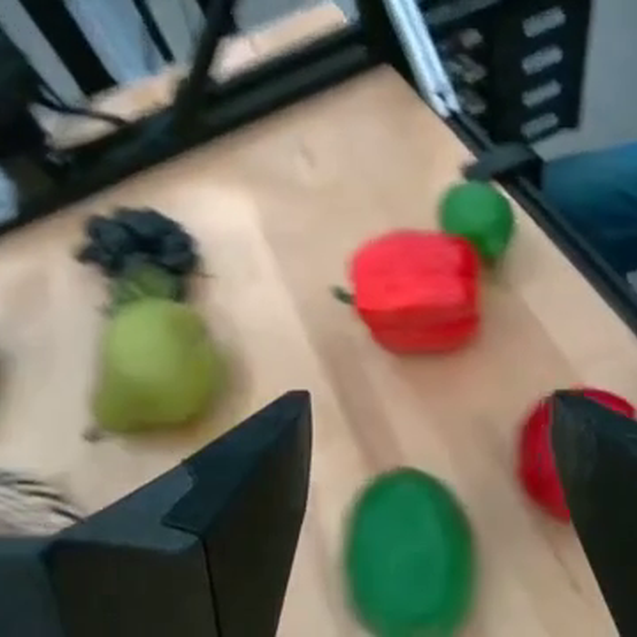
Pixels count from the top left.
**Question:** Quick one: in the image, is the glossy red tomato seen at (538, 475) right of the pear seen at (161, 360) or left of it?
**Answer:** right

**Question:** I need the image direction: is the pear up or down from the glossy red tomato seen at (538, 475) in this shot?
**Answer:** up

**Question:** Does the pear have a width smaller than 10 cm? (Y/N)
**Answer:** Y

